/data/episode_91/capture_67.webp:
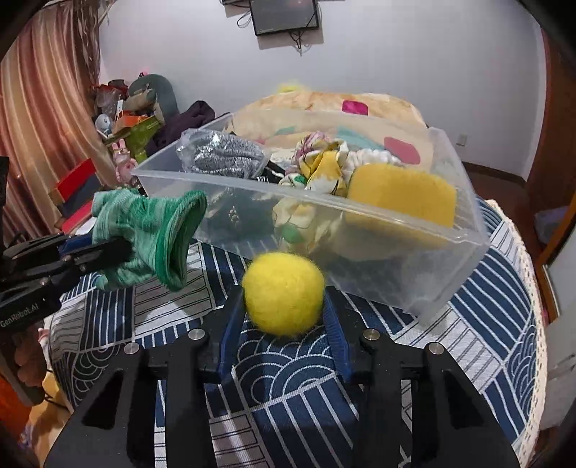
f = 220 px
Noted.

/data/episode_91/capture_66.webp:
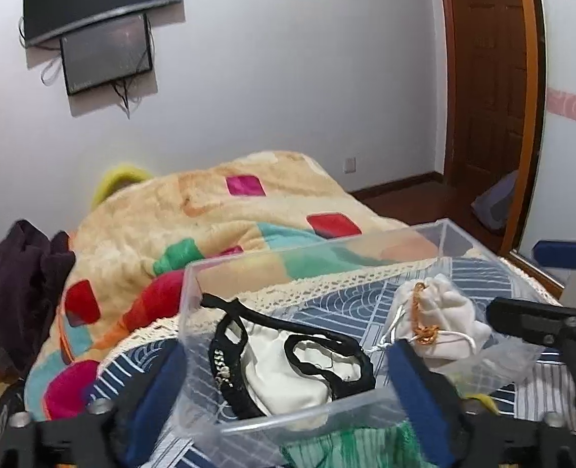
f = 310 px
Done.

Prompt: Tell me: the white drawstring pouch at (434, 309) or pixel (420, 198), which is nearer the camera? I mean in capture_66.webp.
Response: white drawstring pouch at (434, 309)

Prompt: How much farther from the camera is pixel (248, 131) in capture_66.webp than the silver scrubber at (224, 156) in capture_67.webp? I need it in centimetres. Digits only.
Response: 131.0

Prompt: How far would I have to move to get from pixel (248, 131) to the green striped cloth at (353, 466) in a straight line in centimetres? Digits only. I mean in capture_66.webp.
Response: 153.0

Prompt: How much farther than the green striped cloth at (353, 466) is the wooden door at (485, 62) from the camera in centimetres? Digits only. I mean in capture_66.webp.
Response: 135.7

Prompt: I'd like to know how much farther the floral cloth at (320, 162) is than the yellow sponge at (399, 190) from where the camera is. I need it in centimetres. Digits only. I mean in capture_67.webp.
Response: 2.8

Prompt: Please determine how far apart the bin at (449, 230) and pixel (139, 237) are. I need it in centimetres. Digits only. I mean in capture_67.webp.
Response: 15.8

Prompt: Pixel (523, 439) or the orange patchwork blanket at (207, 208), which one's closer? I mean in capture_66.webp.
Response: pixel (523, 439)

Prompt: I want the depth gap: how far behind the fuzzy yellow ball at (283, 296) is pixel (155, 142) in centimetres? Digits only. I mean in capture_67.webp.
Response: 66.9

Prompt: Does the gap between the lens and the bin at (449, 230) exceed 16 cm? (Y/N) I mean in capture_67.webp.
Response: N

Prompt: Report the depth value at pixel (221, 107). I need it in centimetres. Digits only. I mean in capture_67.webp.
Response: 139.2

